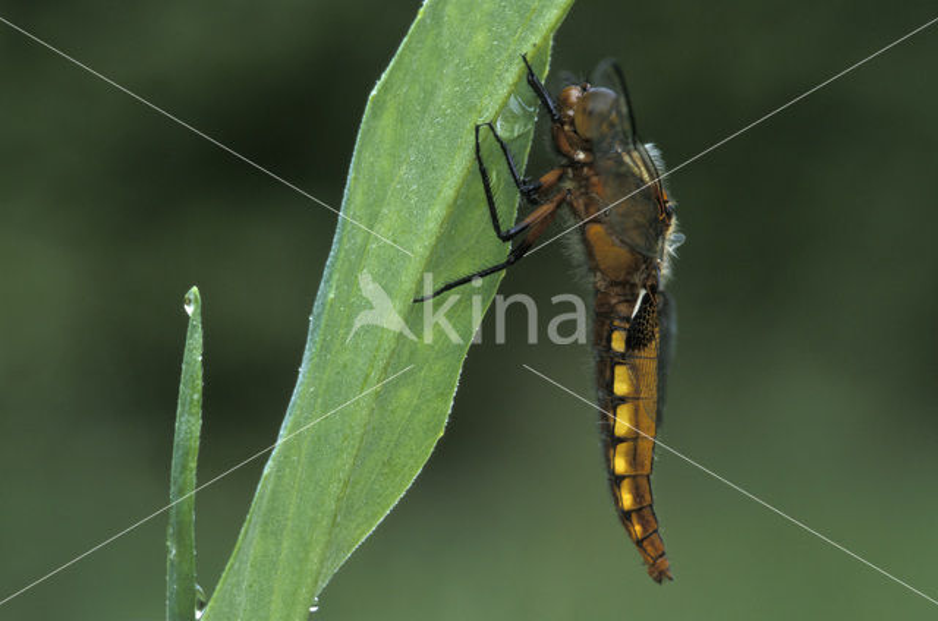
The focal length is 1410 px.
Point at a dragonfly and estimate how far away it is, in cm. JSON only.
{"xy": [613, 265], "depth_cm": 12.4}
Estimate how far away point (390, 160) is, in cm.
7.0
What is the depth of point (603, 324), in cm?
12.8
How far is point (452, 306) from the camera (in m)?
0.077
